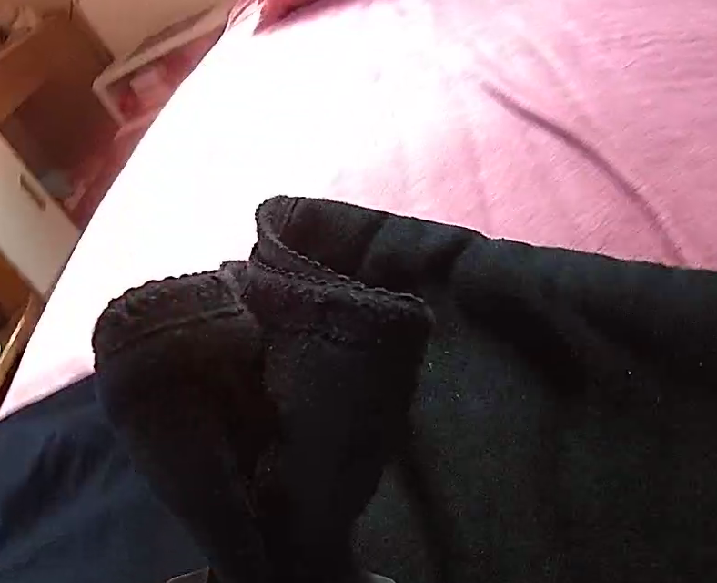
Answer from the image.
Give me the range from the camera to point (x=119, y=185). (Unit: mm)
689 mm or so.
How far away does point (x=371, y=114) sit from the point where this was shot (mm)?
That's 524 mm.
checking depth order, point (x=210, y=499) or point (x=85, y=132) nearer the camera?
That would be point (x=210, y=499).
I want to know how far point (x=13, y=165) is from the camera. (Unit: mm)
Point (x=13, y=165) sits about 1449 mm away.
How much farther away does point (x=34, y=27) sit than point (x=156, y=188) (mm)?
by 1110 mm
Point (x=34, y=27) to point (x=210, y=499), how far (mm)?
About 2302 mm apart.
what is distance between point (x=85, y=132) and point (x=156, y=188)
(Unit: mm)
I get 1768 mm.
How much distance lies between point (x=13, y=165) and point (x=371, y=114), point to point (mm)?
My estimate is 1419 mm.
